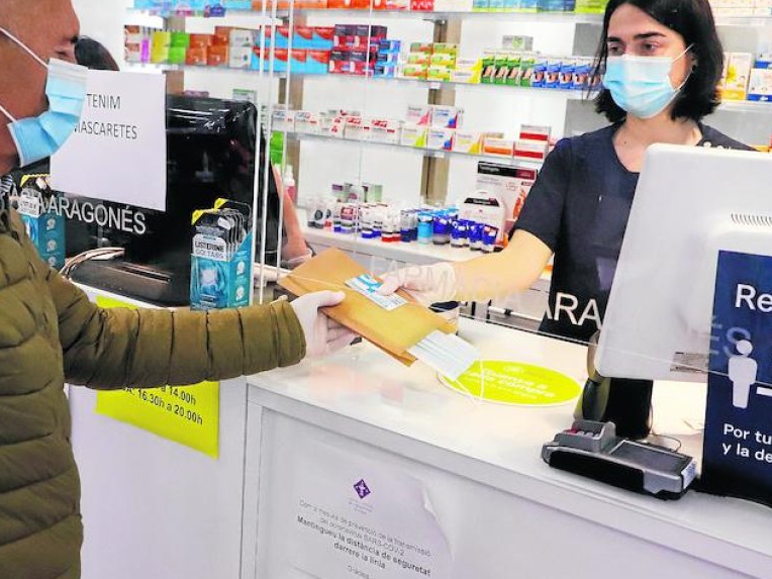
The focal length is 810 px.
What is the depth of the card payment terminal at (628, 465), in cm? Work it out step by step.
Opposite edges: (553, 436), (695, 479)
Physical span: about 21.5 cm
Span in pixels = sqrt((695 - 553)^2 + (479 - 436)^2) = 148 px
Distance from the camera = focal length * physical span / span in pixels = 810 * 21.5 / 148 = 117.7 cm
